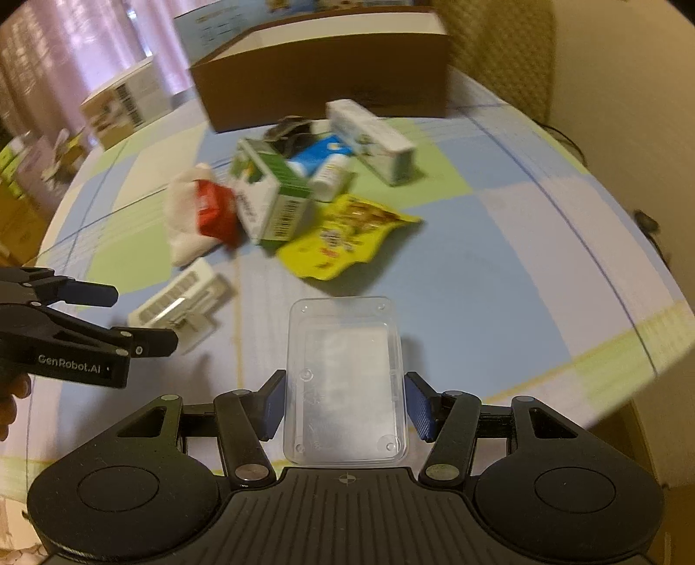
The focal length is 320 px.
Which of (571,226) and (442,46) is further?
(442,46)

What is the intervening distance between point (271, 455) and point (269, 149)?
10.44 inches

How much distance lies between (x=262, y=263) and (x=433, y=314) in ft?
0.483

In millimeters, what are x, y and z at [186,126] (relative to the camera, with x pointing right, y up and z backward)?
(-290, 312, -472)

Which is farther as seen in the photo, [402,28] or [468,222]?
[402,28]

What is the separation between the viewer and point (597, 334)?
19.0 centimetres

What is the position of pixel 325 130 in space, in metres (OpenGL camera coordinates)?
(-0.028, 0.217, -0.376)

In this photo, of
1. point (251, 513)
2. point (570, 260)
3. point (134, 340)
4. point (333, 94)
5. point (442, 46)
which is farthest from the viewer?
point (333, 94)

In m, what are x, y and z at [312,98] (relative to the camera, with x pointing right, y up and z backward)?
(-0.046, 0.262, -0.364)

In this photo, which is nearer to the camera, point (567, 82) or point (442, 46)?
point (442, 46)

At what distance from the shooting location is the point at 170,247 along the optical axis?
0.275m

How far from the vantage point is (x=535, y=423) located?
0.076m

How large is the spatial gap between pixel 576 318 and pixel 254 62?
0.443 m

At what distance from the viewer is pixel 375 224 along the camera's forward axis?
0.254 metres

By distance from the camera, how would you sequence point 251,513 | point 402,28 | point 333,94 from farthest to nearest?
1. point 402,28
2. point 333,94
3. point 251,513

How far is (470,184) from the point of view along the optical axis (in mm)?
286

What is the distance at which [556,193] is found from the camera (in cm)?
26.7

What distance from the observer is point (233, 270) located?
0.270m

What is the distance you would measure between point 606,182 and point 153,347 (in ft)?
3.426

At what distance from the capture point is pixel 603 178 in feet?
2.171

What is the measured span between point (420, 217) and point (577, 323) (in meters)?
0.157

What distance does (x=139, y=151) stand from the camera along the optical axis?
464 mm

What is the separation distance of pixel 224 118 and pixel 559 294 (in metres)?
0.471
